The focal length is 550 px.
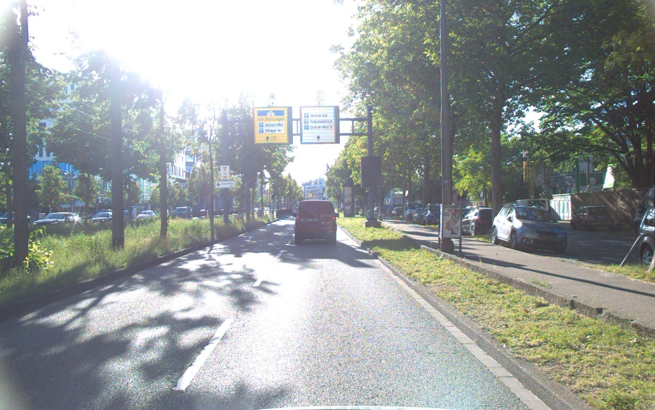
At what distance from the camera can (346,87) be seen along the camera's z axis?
4714 cm

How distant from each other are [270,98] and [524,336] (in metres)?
31.0

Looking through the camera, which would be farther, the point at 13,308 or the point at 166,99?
the point at 166,99

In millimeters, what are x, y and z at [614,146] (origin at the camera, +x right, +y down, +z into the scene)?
(20914, -3910, 40841)

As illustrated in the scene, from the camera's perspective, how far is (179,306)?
8.51 metres

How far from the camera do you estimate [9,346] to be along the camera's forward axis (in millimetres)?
6120

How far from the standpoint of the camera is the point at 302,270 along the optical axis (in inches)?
544

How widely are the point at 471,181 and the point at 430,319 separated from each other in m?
67.5

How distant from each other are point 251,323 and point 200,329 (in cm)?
74

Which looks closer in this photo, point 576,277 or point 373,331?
point 373,331

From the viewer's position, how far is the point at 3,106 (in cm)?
2989

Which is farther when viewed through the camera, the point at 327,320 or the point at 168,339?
the point at 327,320

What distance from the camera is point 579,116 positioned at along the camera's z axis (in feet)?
118

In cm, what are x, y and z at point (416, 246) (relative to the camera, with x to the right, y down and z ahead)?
(276, 143, 1833)

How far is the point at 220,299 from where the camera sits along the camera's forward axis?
9.35m

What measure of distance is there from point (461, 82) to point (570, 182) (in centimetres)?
4749

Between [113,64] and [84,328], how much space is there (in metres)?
10.8

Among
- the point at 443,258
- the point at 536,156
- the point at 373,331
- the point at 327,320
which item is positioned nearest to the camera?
the point at 373,331

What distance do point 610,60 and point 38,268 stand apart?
12.1 m

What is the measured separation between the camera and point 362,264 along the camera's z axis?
14.9 meters

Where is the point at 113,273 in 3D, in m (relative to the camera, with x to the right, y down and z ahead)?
(-4.71, 1.46, 11.83)

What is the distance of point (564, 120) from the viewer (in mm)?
40961

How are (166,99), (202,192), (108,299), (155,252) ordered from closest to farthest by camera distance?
(108,299) < (155,252) < (166,99) < (202,192)
